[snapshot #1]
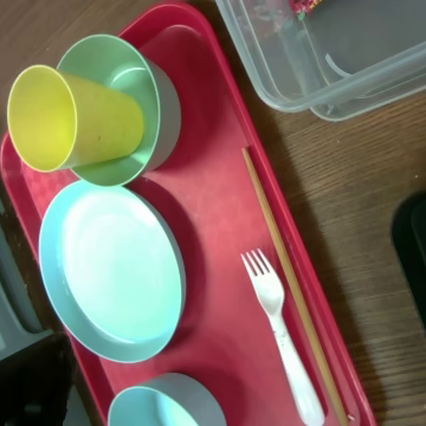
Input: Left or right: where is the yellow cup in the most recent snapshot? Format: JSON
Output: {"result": "left"}
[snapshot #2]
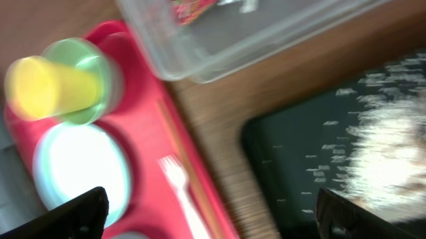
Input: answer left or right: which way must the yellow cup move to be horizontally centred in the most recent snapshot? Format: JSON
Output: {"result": "right"}
